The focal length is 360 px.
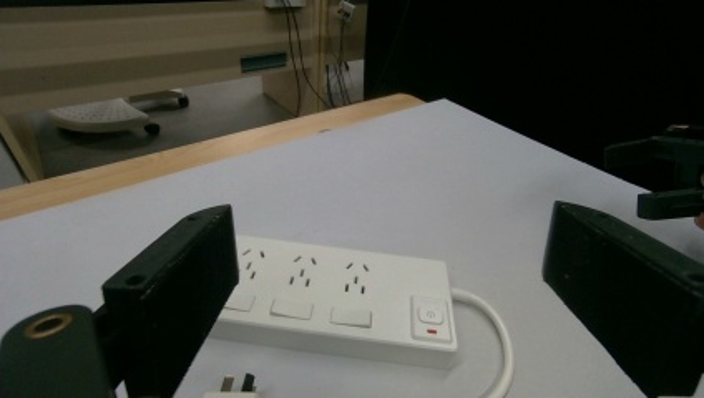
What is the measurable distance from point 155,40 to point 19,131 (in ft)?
1.816

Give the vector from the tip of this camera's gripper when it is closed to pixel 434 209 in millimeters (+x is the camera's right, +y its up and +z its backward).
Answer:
(83, -4, -295)

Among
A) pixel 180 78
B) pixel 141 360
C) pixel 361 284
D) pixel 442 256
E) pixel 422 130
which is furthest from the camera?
pixel 180 78

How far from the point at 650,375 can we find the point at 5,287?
402 mm

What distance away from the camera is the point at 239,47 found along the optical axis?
1381 mm

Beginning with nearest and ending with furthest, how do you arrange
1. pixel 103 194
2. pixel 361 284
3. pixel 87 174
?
pixel 361 284 < pixel 103 194 < pixel 87 174

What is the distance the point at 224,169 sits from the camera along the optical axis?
0.441 metres

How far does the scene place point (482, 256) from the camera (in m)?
0.355

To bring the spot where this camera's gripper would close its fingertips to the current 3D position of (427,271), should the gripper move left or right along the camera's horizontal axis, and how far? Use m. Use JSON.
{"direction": "right", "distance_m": 0.054}

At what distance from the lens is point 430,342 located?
0.250 meters

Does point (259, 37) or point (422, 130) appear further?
point (259, 37)

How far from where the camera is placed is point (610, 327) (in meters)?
0.078

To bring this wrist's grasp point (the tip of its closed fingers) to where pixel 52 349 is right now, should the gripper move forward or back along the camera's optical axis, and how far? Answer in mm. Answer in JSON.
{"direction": "back", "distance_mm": 60}

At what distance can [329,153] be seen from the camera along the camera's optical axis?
49.0 centimetres

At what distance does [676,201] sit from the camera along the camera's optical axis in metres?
0.281

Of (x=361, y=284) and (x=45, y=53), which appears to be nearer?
(x=361, y=284)

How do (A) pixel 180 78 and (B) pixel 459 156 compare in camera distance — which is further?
(A) pixel 180 78

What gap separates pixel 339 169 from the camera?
460 mm

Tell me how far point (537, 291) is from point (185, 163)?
0.438 meters

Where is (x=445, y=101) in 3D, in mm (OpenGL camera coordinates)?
(174, 182, -671)

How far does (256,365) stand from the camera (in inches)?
9.95

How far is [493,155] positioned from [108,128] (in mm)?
1621

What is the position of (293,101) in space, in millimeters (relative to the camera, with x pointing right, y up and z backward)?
(-299, 491, -1814)

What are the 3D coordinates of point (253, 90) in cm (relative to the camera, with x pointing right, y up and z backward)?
(-58.5, 64.4, -212.3)

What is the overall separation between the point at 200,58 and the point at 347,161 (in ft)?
3.669

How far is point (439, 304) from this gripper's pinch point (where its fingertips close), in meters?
0.186

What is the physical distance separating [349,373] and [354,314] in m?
0.041
